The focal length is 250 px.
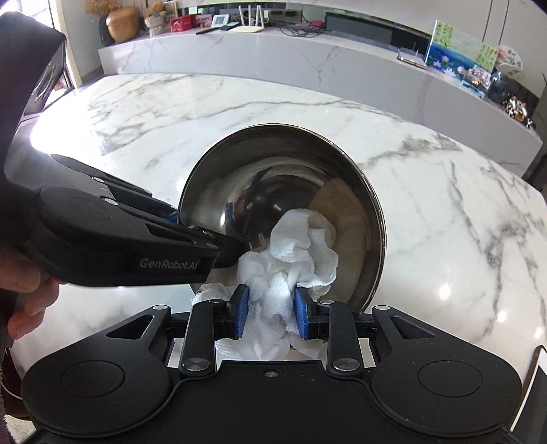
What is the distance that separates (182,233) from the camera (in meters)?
0.116

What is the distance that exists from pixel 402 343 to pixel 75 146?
0.500m

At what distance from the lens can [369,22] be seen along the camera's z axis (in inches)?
44.94

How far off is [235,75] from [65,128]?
1256 mm

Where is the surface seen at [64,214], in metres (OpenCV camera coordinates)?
(-0.067, -0.005, 0.062)

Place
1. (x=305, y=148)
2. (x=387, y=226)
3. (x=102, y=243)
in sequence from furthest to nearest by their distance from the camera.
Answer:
(x=387, y=226) → (x=305, y=148) → (x=102, y=243)

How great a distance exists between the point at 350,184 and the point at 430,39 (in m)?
1.522

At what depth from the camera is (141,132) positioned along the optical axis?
335 millimetres

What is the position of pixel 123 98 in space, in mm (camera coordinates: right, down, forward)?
(-317, -279, 426)

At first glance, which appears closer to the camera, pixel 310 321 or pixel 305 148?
pixel 310 321

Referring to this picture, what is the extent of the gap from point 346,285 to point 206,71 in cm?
174.4

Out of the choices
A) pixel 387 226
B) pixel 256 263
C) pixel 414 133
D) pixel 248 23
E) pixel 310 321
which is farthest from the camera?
pixel 248 23

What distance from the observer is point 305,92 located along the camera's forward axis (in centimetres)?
40.3

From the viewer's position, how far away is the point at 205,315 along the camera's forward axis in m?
0.083

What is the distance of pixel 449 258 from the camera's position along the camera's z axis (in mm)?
214

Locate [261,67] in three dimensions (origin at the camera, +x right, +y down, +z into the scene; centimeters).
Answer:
(-6.1, -94.0, 126.8)

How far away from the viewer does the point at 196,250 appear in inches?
4.37

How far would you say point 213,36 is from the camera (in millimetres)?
1194

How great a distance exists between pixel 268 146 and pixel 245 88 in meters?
0.361

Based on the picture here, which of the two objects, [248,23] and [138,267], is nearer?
[138,267]

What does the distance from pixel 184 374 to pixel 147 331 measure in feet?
0.078

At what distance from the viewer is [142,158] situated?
0.297 metres

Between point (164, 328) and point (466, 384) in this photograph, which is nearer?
point (466, 384)
